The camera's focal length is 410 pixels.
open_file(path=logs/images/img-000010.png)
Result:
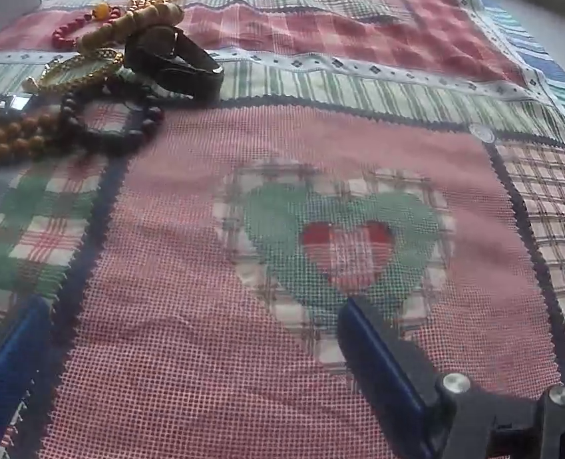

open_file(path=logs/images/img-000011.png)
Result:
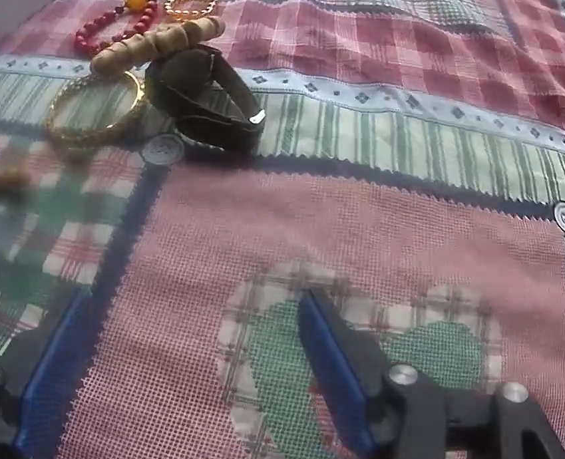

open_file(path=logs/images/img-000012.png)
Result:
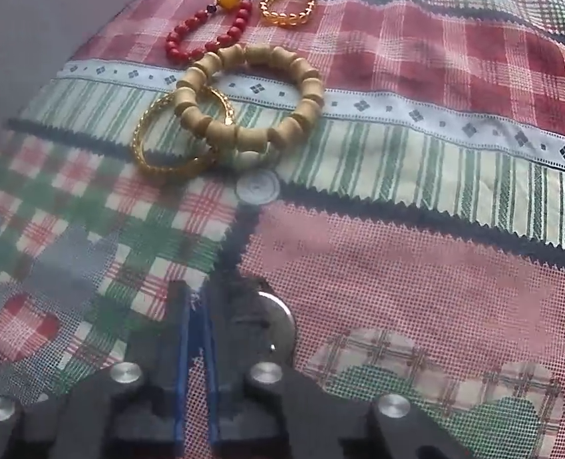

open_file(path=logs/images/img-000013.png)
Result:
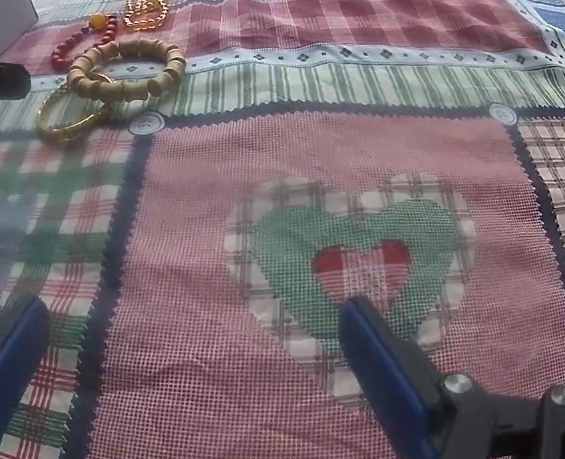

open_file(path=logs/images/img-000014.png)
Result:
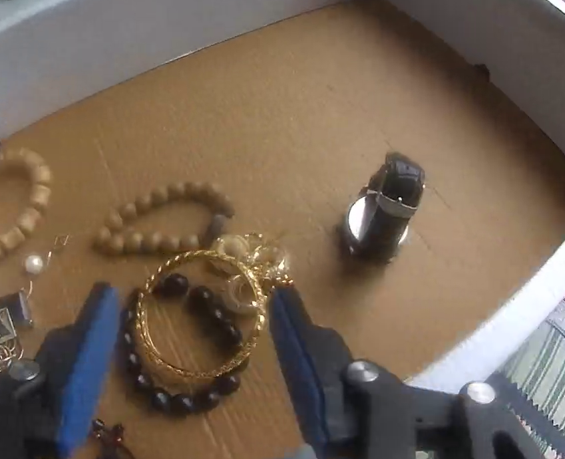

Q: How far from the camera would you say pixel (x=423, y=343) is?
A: 8.2 inches.
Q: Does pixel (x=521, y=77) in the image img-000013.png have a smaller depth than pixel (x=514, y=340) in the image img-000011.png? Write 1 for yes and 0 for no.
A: 0
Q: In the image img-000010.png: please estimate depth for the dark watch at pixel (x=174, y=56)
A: 10.1 inches.
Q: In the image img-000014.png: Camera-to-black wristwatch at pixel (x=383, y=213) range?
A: 7.1 inches.
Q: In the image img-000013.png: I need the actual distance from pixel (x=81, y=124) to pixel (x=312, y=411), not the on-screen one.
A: 8.4 inches.
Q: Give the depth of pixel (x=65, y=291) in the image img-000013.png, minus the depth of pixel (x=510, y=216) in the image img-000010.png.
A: -1.9 inches.
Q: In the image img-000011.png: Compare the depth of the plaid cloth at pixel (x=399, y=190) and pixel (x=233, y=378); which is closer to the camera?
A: Pixel (x=233, y=378).
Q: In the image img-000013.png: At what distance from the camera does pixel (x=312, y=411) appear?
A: 6.1 inches.
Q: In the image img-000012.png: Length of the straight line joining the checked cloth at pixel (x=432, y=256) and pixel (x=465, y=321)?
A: 1.4 inches.
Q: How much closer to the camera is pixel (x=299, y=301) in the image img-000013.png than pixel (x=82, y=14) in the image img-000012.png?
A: 3.6 inches.
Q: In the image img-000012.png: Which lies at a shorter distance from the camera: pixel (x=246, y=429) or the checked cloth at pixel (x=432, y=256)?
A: Pixel (x=246, y=429).
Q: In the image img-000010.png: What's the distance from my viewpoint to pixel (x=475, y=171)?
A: 9.7 inches.
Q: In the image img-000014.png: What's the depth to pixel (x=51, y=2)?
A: 8.4 inches.
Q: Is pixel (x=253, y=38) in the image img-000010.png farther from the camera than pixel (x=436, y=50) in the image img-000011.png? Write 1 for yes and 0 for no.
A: 1
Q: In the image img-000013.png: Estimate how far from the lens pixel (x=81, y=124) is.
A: 9.2 inches.
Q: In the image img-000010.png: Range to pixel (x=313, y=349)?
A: 6.3 inches.
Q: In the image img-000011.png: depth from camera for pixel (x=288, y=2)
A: 11.1 inches.
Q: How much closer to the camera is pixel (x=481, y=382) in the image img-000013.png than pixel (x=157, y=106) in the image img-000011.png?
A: 2.0 inches.
